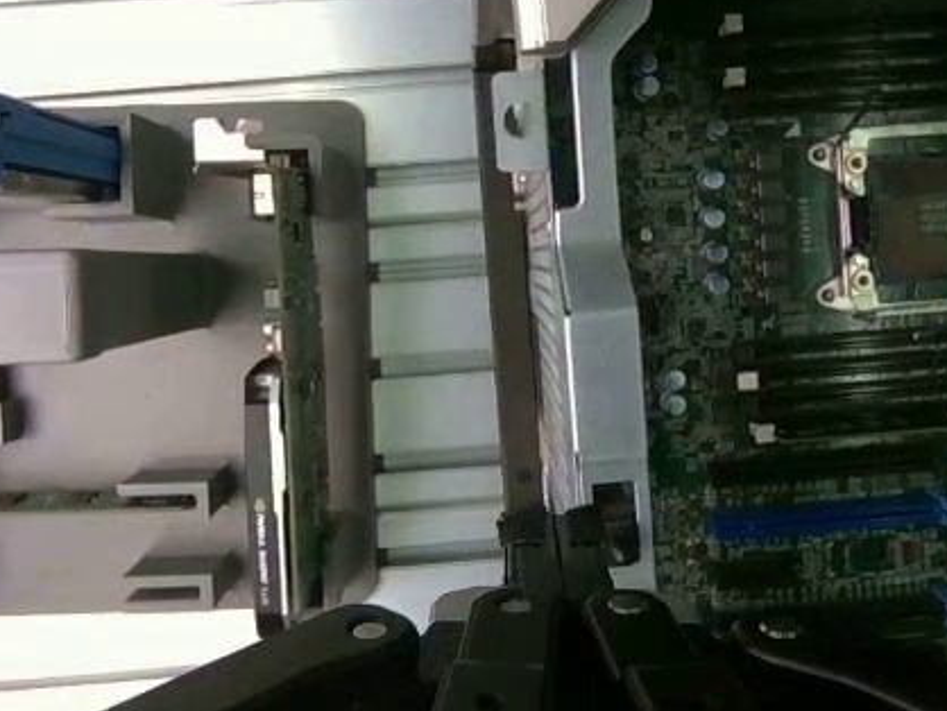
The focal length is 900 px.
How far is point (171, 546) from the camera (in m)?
0.365
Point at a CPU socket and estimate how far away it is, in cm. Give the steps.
Position in the image: (939, 200)
Endpoints: (926, 126), (935, 311)
Size in the image = sqrt((935 - 926)**2 + (311 - 126)**2) = 185 px
Actual size ~ 7.4 cm
Distance = focal length * actual size / size in the image = 900 * 7.4 / 185 = 36.0 cm
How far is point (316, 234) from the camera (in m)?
0.364
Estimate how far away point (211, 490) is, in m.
0.344
